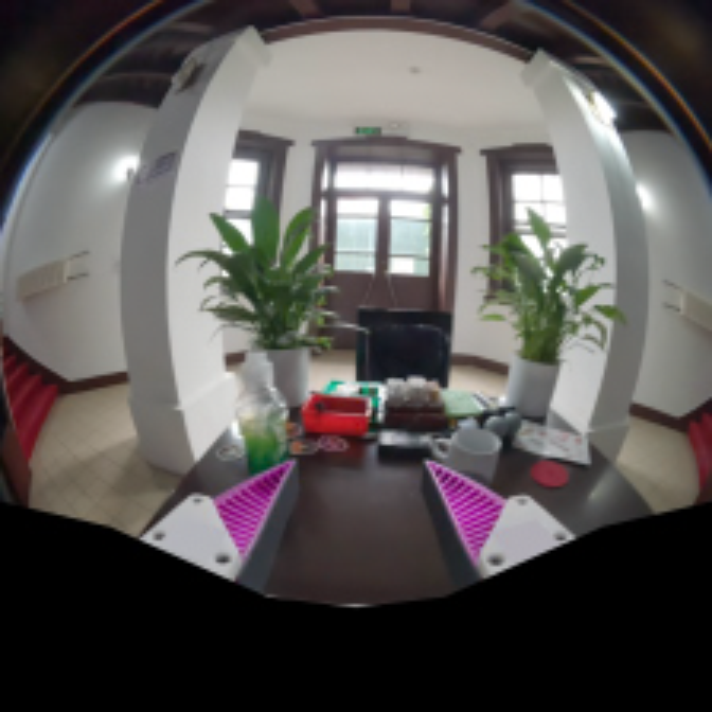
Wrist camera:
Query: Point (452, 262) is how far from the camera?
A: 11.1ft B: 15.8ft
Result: A: 11.1ft
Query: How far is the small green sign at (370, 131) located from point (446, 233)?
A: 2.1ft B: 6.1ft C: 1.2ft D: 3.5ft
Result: B: 6.1ft
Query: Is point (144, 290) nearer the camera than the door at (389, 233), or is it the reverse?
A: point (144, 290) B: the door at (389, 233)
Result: A: point (144, 290)
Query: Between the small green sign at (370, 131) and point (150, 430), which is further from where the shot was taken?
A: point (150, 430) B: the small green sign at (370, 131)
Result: B: the small green sign at (370, 131)
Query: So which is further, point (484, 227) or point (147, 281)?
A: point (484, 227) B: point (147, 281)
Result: A: point (484, 227)
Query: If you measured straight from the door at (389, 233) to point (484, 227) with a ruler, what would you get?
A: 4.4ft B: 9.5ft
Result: A: 4.4ft
